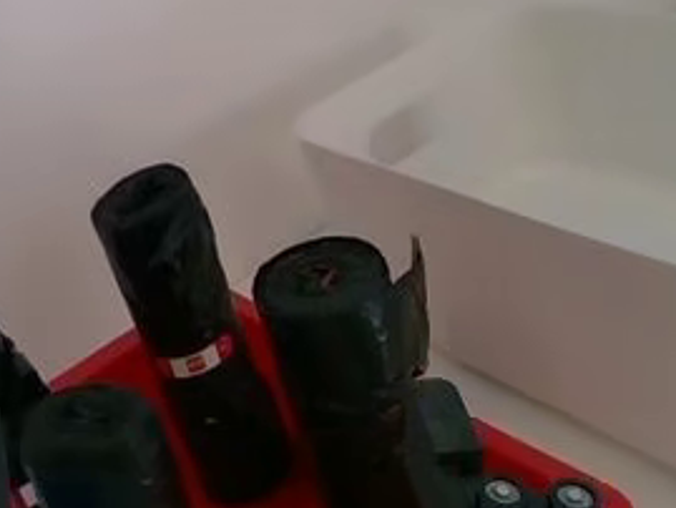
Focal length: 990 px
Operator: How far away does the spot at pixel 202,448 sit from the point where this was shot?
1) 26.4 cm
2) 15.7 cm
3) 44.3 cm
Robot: 3
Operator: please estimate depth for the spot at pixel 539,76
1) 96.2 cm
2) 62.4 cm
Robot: 2
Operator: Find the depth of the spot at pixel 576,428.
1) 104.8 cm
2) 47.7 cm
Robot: 2
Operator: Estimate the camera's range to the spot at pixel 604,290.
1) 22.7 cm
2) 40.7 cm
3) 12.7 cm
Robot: 2
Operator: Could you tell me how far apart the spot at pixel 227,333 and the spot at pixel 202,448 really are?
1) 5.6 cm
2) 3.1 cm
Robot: 1
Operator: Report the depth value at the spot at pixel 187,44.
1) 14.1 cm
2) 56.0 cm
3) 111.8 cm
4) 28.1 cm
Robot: 2
